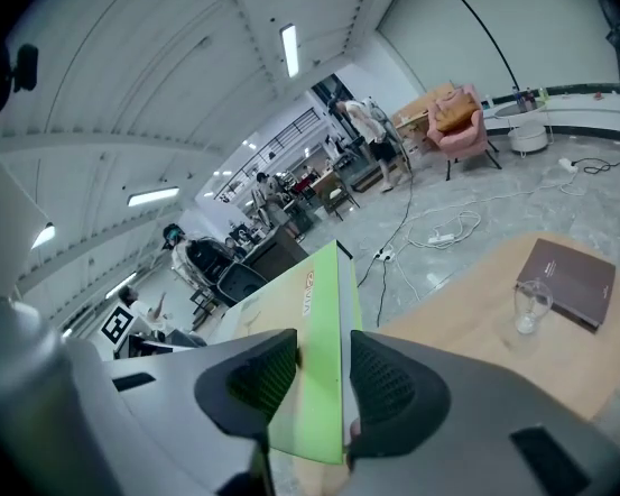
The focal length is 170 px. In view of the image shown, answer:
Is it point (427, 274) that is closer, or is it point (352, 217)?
point (427, 274)

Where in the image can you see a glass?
[529,308]

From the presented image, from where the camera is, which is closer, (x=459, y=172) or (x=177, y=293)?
(x=459, y=172)

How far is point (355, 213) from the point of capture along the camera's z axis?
9.399 ft

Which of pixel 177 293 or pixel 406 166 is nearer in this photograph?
pixel 406 166

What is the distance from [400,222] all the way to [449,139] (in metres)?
1.10

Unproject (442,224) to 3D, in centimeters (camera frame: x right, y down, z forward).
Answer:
(114.7, -20.2, 122.5)

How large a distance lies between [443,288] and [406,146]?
3635 millimetres

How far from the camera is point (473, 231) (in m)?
0.94

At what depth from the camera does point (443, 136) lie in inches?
54.08

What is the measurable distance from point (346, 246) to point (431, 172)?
1.72 meters

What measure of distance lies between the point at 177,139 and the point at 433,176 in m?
4.08

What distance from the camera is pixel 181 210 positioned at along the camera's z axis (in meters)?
3.98

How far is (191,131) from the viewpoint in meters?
2.31

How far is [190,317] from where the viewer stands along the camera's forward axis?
5.23m

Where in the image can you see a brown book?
(572, 281)

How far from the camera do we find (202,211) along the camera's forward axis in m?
4.26

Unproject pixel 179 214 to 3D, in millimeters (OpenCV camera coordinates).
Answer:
(-3625, -909, 4086)

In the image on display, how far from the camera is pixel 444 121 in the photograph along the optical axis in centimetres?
130.0
